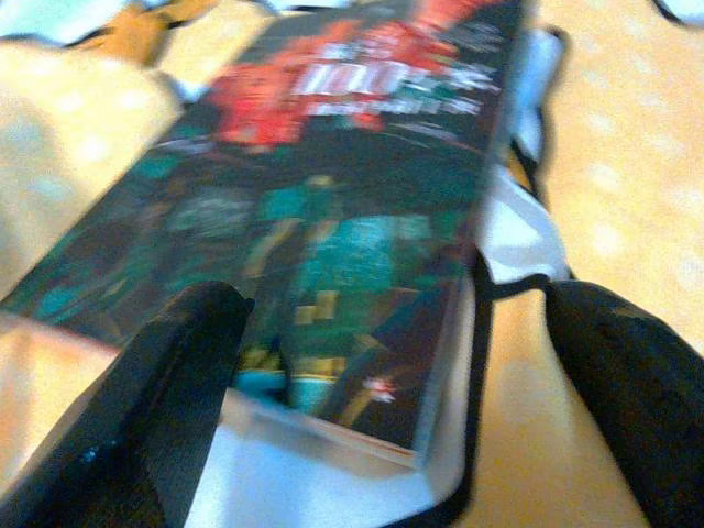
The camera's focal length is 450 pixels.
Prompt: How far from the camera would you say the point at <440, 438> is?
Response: 9.0 cm.

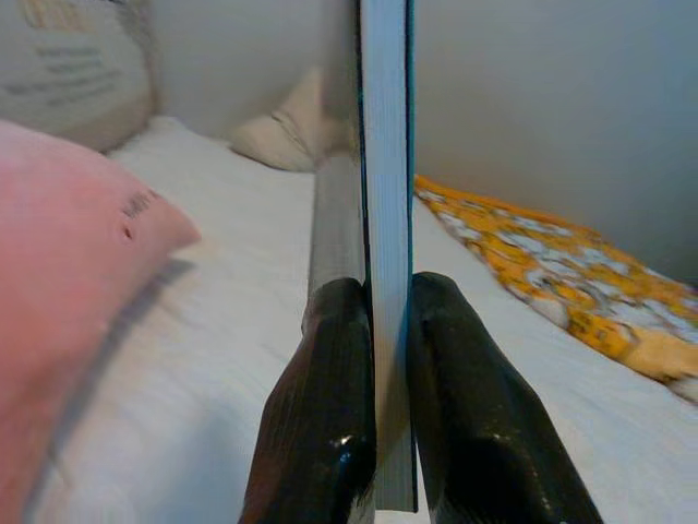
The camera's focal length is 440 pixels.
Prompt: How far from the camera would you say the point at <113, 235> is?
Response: 35.3 cm.

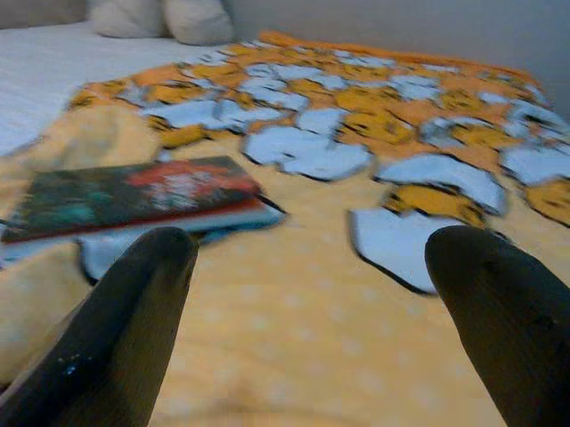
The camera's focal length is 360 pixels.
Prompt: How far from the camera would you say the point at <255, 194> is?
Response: 31.1 cm.

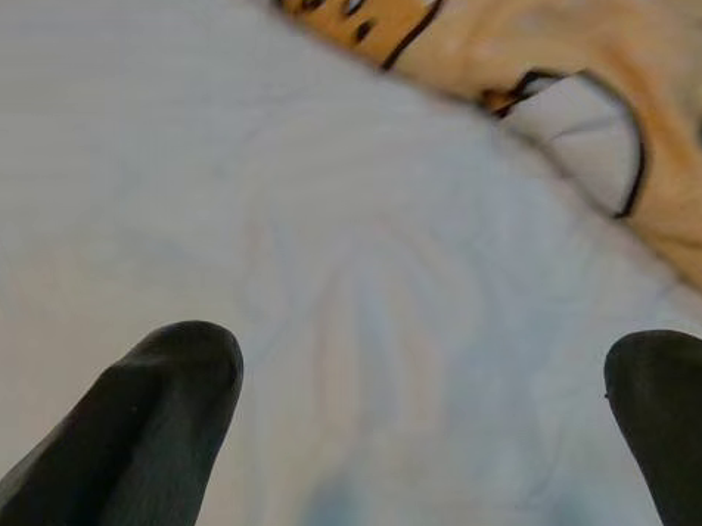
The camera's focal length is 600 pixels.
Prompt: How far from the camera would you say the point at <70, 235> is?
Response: 26.2 cm.

